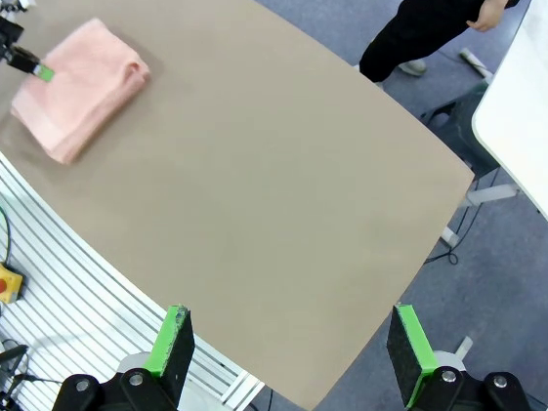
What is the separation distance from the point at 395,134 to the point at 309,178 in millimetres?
204

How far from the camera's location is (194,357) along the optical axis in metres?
0.73

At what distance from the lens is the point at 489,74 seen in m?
1.71

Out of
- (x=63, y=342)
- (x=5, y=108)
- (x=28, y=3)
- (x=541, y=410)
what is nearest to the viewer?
(x=28, y=3)

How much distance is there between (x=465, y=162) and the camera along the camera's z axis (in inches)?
52.26

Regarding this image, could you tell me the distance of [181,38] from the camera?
0.66 m

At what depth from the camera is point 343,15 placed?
1.69 meters

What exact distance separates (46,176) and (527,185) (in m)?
1.08

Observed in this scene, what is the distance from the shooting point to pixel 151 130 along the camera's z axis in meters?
0.64

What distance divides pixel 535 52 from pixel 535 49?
13 millimetres

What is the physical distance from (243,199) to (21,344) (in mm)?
696

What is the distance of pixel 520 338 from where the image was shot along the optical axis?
1578 mm

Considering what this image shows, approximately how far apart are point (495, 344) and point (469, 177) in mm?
1436

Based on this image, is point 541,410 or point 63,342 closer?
point 63,342

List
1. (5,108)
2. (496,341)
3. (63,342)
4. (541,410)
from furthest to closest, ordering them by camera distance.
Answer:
(496,341) > (541,410) > (63,342) > (5,108)

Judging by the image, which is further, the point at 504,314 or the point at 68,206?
the point at 504,314

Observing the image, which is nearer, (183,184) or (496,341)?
(183,184)

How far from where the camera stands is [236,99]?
0.66 m

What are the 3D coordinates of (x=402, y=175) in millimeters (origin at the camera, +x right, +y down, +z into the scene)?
(255, -62, 670)

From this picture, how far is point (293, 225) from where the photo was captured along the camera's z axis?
0.64 m

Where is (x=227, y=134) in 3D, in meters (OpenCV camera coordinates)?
(-0.087, -0.133, 0.647)

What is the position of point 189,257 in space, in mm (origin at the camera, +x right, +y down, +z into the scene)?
(-150, 91, 615)

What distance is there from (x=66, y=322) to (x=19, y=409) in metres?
0.35
